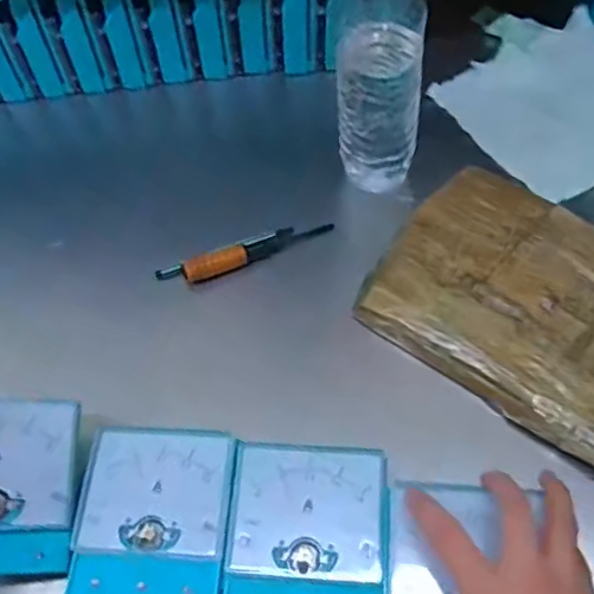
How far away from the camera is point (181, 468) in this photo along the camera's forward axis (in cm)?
44.1

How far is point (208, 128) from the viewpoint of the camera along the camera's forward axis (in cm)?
84.3

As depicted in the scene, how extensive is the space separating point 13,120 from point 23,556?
48.0 cm

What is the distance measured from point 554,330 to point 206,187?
55.5cm

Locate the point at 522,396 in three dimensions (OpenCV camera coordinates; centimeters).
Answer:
(15.8, 7.0, 46.3)

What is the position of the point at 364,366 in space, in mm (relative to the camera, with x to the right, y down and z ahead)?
(92, 96, 901)

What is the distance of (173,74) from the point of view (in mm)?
684

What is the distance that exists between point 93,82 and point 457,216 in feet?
1.319

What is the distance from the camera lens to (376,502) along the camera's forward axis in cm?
41.7

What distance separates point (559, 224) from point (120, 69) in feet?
1.467

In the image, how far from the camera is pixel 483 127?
637mm

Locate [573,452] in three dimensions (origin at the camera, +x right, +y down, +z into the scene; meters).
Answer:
(0.190, 0.107, 0.453)

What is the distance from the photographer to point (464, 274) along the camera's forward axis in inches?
20.37

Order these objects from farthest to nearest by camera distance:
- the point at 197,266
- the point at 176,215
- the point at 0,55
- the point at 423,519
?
the point at 176,215 > the point at 0,55 > the point at 197,266 > the point at 423,519

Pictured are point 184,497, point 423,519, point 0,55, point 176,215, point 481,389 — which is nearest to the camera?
point 423,519

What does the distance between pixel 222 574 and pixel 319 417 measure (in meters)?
0.526

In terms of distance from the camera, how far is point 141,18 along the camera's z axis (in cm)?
63.4

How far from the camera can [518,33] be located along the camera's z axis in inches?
26.86

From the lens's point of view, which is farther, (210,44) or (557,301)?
(210,44)

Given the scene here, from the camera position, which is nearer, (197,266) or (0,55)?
(197,266)

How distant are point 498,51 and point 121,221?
19.58 inches

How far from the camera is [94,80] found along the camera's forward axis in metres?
0.686

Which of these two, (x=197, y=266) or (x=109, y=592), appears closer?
(x=109, y=592)
